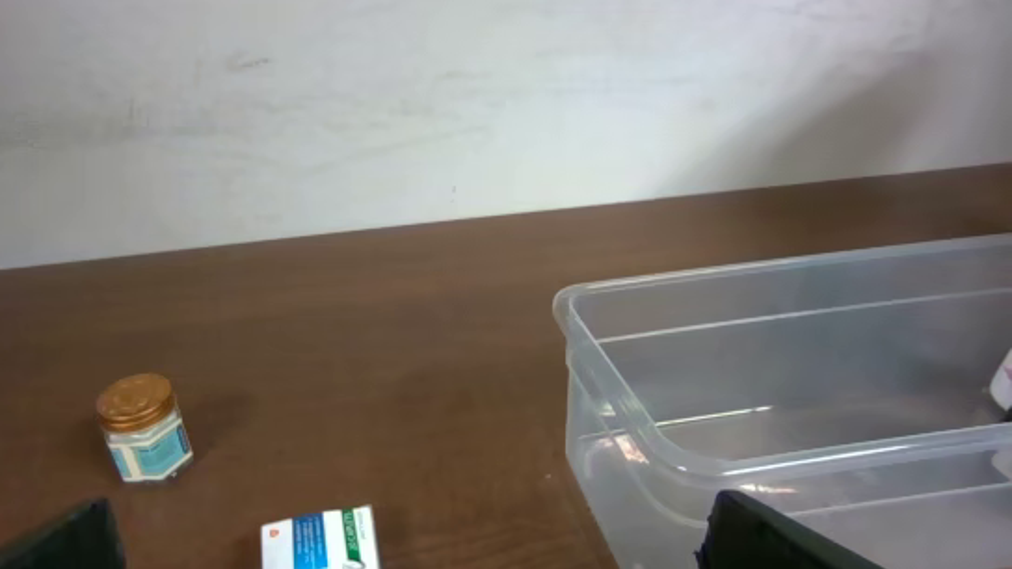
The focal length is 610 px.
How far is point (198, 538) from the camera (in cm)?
30.3
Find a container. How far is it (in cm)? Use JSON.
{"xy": [782, 378], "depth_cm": 34.7}
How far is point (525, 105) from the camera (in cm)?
60.0
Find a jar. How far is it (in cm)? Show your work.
Pixel: (142, 423)
Endpoints: (128, 378), (159, 480)
Size in the image = sqrt((159 - 128)^2 + (480 - 378)^2) = 107 px
Actual size ≈ 5.9 cm
Distance from the camera = focal length * actual size / size in the image = 610 * 5.9 / 107 = 33.6 cm
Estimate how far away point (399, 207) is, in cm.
63.1
